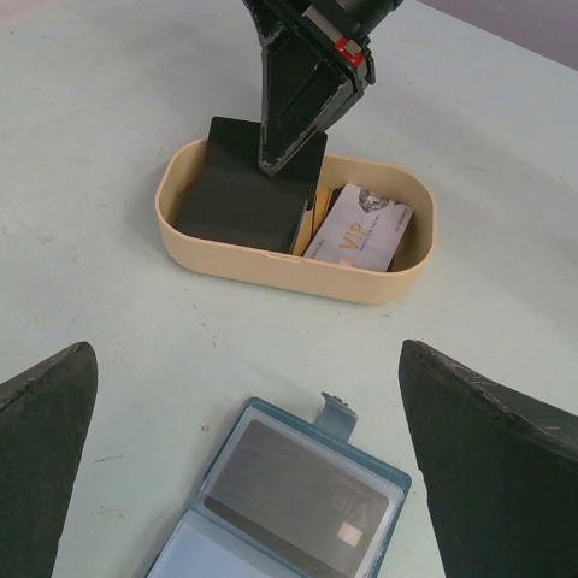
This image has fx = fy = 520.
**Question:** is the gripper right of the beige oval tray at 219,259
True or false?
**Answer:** true

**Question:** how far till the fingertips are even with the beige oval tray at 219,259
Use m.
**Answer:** 0.15 m

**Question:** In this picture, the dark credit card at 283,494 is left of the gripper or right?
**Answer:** right

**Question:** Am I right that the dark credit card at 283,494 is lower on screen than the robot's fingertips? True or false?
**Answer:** true

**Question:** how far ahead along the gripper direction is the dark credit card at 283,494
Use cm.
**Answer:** 1 cm

